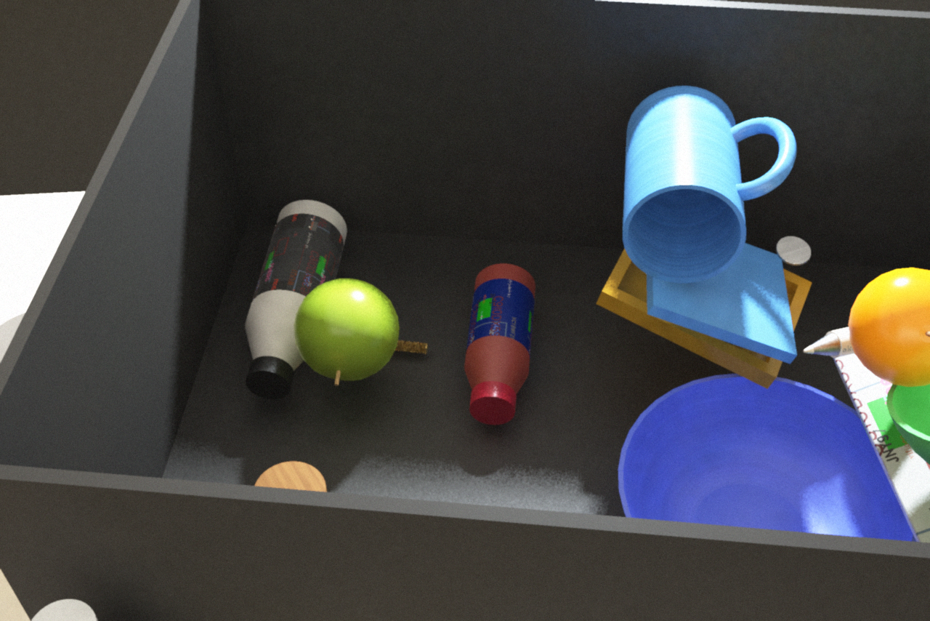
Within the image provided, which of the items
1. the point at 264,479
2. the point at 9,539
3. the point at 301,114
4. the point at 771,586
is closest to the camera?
the point at 771,586

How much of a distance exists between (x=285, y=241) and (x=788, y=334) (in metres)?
0.353

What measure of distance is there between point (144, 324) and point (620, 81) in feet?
1.150

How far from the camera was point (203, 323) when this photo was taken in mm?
803

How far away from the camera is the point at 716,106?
721 mm

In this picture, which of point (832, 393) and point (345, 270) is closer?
point (832, 393)

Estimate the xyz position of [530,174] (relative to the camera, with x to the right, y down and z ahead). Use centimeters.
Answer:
(4.8, -10.0, 83.6)

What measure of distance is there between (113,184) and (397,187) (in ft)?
0.914

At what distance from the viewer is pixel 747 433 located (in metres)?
0.737

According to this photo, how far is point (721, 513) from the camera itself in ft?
2.341

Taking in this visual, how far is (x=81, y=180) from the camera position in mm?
2365

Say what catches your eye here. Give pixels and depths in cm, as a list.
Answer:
- tile (733,305): 70.1 cm

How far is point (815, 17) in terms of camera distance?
719 mm

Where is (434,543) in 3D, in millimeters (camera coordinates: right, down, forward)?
(-13, 98, 479)

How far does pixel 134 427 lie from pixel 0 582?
0.127m

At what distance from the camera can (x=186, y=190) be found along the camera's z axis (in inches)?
29.27

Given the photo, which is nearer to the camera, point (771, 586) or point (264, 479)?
point (771, 586)

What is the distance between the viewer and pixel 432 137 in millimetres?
820
